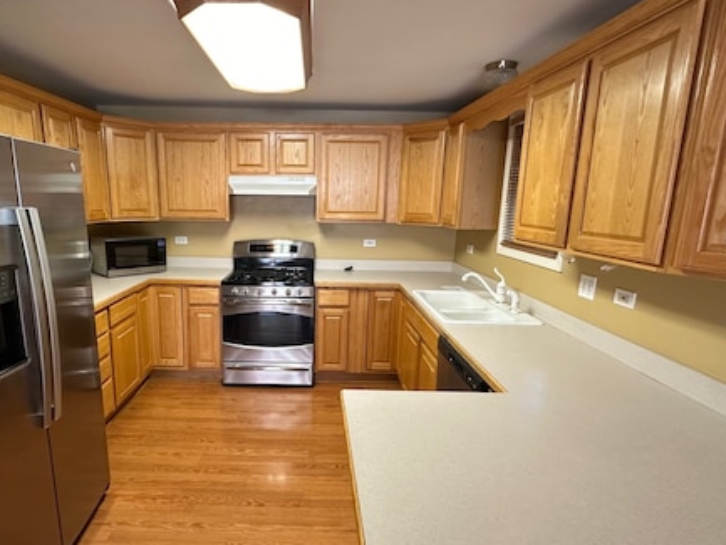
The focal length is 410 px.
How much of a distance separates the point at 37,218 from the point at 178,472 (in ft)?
5.36

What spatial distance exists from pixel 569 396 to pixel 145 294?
305 cm

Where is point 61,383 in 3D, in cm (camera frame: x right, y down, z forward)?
(-123, 45, 149)

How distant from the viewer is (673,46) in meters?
1.32

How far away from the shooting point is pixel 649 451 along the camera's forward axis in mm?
1218

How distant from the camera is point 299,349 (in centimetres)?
344

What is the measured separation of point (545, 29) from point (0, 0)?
2.39 metres

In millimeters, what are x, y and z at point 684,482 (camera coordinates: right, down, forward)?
(762, 514, 1099)

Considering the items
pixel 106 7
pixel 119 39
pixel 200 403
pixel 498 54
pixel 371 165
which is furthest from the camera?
pixel 371 165

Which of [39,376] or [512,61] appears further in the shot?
[512,61]

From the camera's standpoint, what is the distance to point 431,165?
3466 mm

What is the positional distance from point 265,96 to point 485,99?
5.70 feet

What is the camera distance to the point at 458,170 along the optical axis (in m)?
3.11

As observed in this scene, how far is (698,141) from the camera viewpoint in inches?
48.7

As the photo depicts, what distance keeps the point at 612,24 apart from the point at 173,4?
5.36 ft

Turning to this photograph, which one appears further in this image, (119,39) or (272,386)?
(272,386)

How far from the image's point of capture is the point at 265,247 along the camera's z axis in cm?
380

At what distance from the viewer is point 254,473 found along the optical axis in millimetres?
2297

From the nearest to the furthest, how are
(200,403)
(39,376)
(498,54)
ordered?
(39,376) < (498,54) < (200,403)

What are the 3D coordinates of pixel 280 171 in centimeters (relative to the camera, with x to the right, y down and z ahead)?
(-74, -85, 351)

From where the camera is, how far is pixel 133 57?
2.27 m

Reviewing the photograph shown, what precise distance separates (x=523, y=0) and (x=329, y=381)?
294 centimetres
